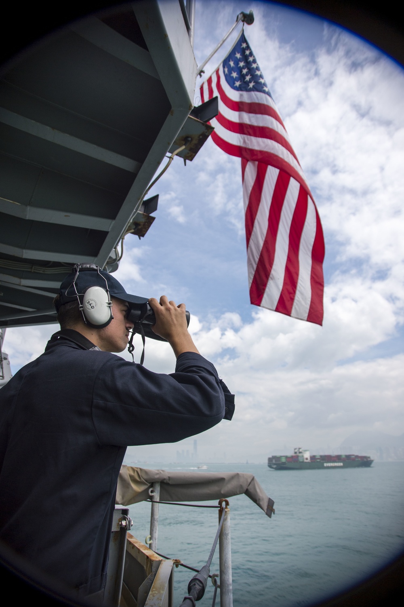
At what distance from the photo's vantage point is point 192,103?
206 centimetres

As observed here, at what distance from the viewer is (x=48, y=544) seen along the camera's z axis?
946mm

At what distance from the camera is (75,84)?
2037mm

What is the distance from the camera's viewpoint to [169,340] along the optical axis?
1.37m

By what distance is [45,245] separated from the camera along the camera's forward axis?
325 centimetres

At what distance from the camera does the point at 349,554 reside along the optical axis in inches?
856

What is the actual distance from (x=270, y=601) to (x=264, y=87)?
15405 mm

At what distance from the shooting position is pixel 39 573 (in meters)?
0.93

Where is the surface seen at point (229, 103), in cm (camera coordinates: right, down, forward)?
(43, -314, 527)

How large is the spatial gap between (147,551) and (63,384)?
257cm

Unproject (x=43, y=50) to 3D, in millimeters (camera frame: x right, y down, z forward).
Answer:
(-857, -1372, 1817)

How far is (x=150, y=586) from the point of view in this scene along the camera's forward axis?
238 cm

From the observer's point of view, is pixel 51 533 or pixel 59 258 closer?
pixel 51 533

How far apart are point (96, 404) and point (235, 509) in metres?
49.8

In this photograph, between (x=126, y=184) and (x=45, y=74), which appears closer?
(x=45, y=74)

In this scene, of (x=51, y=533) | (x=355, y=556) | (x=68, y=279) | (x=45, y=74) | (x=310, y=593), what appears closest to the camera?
(x=51, y=533)

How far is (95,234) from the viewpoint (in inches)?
133

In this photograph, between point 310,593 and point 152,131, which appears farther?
point 310,593

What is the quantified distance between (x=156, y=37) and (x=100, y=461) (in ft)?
6.24

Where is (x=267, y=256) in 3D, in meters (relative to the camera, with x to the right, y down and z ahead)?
(0.95, -0.68, 4.87)

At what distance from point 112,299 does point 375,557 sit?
2651 centimetres

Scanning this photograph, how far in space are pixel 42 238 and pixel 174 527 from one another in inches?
1273

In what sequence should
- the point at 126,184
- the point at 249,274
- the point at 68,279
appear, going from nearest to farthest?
the point at 68,279 → the point at 126,184 → the point at 249,274
